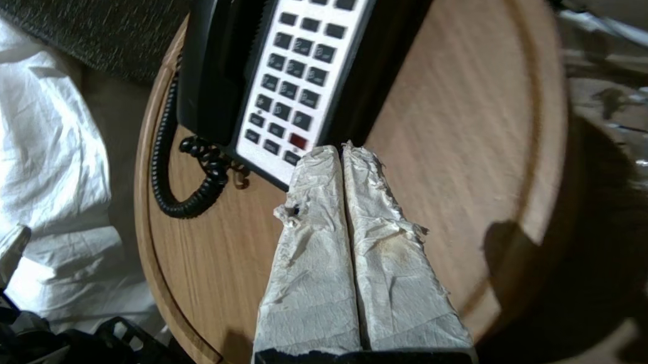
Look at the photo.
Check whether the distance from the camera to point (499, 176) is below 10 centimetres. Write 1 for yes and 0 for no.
0
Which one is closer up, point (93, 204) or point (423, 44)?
point (423, 44)
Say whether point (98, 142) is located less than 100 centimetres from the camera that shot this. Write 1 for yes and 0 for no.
1
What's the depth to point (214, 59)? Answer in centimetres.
28.9
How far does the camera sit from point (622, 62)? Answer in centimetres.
61.8
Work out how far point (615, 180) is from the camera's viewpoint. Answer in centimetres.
66.9
